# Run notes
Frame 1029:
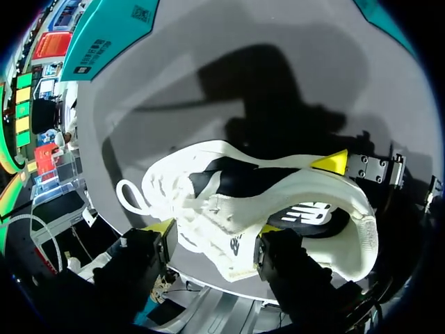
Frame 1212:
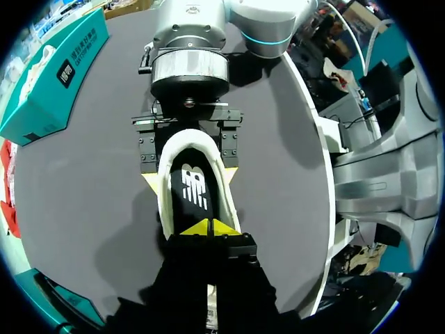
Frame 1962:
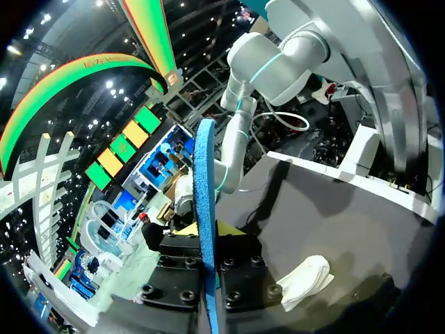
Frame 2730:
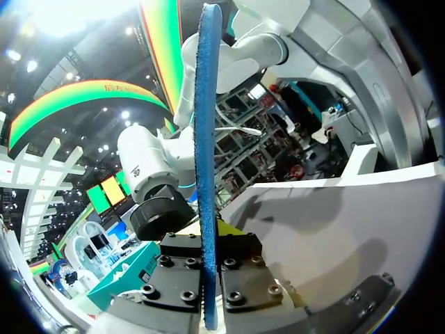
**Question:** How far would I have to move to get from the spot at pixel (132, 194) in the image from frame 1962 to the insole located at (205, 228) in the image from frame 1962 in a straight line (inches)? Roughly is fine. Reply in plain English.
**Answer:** The distance is about 280 inches.

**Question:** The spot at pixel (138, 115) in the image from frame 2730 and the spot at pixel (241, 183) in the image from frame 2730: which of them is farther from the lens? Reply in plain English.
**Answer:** The spot at pixel (138, 115) in the image from frame 2730 is the more distant one.

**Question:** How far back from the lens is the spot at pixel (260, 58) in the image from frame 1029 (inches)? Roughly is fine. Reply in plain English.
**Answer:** 5 inches or so.

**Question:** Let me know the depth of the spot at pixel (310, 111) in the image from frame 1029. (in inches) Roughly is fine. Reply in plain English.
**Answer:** I'd say 5 inches.

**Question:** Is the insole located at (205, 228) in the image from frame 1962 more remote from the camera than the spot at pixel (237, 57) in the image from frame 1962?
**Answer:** No.

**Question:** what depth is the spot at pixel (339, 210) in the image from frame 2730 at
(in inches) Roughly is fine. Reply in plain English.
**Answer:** Around 8 inches.

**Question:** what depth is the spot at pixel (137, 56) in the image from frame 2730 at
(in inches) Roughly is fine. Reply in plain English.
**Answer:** 121 inches.

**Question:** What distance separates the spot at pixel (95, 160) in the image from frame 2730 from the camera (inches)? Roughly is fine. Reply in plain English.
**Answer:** Somewhere near 178 inches.

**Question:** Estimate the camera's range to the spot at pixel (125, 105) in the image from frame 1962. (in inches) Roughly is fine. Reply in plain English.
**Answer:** Its depth is about 209 inches.

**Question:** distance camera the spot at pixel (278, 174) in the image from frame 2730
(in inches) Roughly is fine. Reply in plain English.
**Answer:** Approximately 98 inches.

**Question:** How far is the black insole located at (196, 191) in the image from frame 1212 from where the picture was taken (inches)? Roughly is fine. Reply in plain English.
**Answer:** I'd estimate 7 inches.

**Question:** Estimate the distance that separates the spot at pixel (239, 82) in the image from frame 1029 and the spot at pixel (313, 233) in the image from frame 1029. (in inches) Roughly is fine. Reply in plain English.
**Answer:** My estimate is 8 inches.

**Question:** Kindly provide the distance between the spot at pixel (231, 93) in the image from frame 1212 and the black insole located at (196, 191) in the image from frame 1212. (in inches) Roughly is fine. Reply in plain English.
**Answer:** Around 8 inches, point to point.

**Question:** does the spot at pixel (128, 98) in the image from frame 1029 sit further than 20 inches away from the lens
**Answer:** No.

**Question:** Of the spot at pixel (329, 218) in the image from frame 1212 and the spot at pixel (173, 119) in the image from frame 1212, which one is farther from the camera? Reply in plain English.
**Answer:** The spot at pixel (329, 218) in the image from frame 1212 is more distant.

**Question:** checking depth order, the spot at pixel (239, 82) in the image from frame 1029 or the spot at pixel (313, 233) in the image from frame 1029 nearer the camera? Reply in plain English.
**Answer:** The spot at pixel (313, 233) in the image from frame 1029 is nearer.

